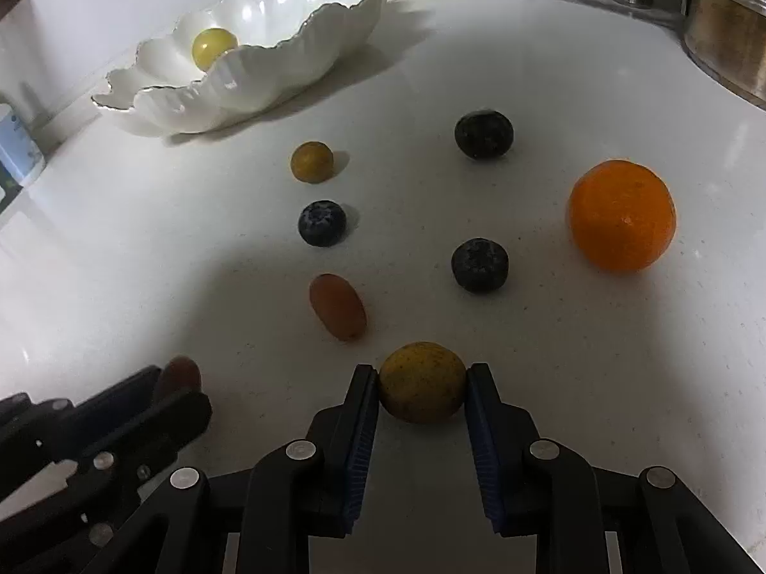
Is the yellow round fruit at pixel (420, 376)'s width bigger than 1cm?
Yes.

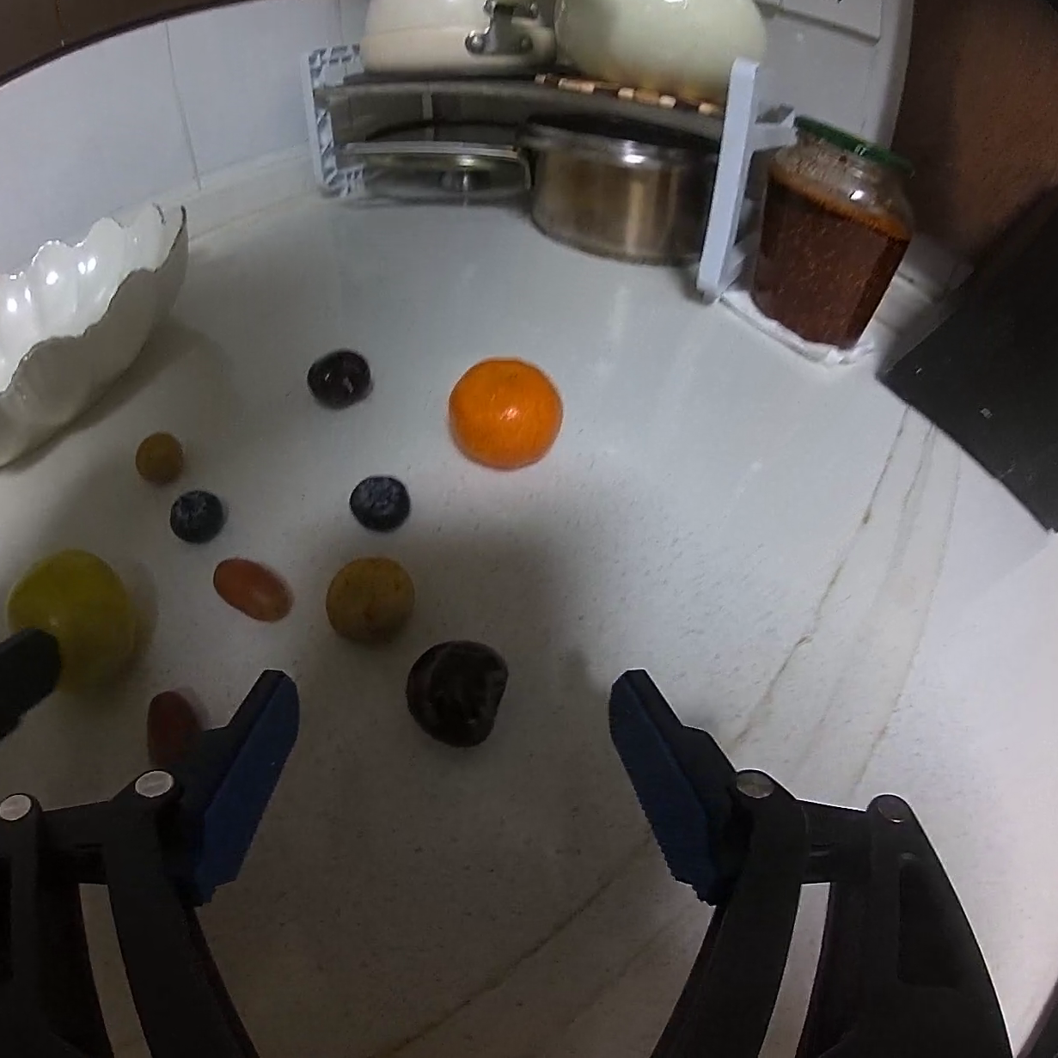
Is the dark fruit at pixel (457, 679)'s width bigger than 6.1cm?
No.

